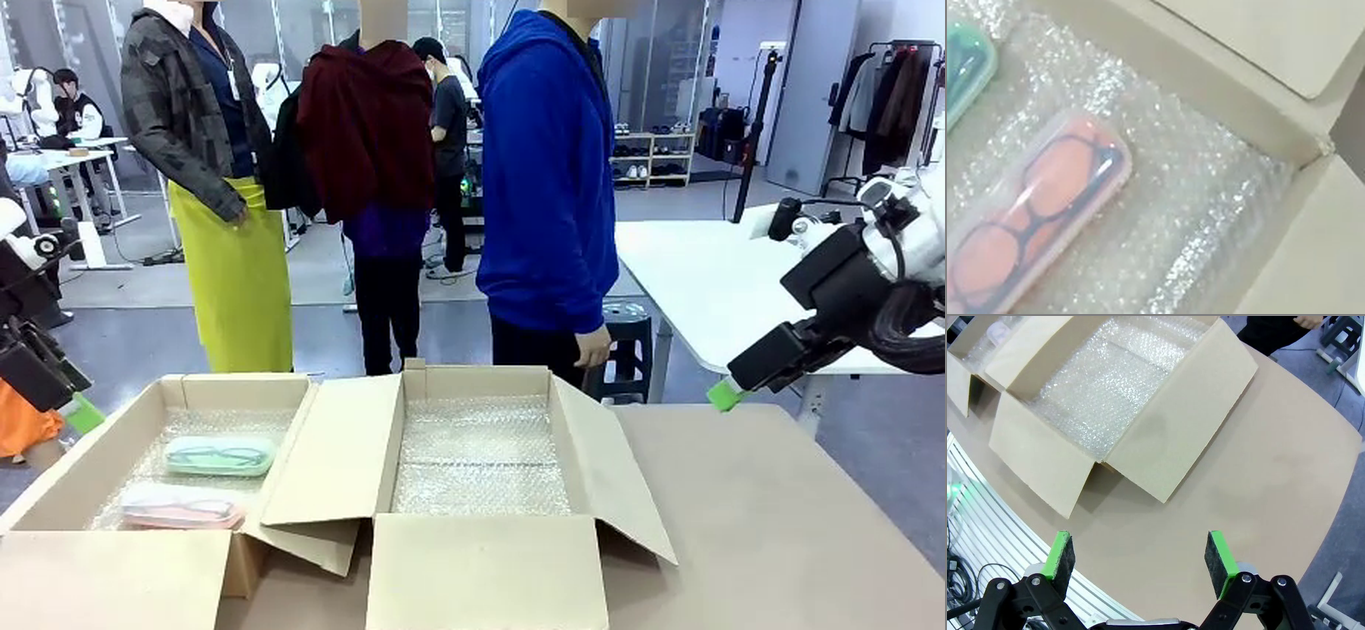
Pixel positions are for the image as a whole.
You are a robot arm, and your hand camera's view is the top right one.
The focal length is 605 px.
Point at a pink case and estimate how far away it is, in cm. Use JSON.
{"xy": [1032, 221], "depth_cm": 40.2}
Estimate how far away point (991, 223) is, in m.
0.40
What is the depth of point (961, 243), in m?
0.40
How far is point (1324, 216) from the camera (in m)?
0.30
